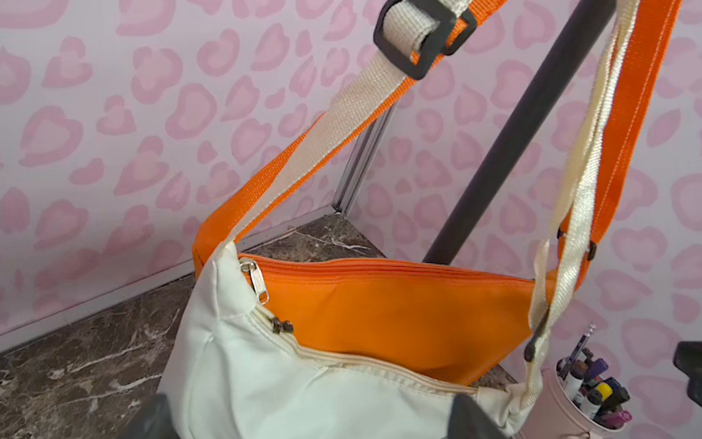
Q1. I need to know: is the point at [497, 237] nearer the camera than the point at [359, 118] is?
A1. nope

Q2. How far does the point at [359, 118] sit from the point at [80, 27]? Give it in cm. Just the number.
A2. 32.2

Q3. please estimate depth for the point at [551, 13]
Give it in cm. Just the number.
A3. 62.0

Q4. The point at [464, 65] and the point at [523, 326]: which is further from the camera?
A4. point at [464, 65]

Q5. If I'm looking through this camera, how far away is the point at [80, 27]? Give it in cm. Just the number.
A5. 35.5

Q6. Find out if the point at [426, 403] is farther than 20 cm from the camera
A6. yep

